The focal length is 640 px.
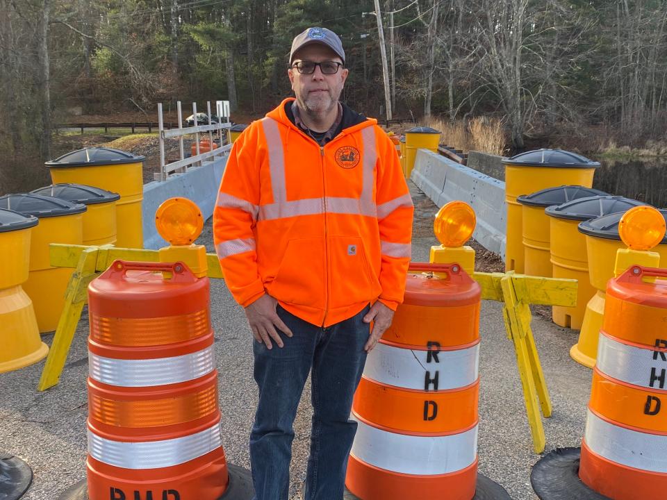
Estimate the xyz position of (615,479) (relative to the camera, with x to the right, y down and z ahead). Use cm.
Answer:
(143, 117, 328)

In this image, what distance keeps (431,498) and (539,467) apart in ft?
3.08

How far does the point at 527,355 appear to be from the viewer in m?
4.20

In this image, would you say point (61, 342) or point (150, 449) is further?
point (61, 342)

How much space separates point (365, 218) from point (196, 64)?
2661 inches

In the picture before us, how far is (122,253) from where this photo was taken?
14.2 ft

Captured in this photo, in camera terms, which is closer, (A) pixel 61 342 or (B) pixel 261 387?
(B) pixel 261 387

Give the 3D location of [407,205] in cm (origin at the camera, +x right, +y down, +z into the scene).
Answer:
(34, -21, 298)

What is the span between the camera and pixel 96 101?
63.7 meters

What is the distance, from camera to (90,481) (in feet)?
10.1

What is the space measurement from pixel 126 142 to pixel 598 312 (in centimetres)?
3440

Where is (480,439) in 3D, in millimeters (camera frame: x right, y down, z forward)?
(935, 1209, 4102)

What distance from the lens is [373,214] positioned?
285cm

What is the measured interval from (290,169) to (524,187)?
5816 millimetres

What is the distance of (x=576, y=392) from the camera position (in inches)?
191

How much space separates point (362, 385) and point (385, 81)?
4406 cm

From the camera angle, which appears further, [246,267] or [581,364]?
[581,364]

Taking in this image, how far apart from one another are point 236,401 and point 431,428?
6.37 feet

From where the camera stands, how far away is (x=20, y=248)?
5.32m

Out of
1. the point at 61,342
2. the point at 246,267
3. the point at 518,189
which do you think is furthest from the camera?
the point at 518,189

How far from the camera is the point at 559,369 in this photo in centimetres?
534

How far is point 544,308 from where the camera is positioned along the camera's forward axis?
23.2 feet

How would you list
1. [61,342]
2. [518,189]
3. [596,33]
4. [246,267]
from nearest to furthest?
1. [246,267]
2. [61,342]
3. [518,189]
4. [596,33]
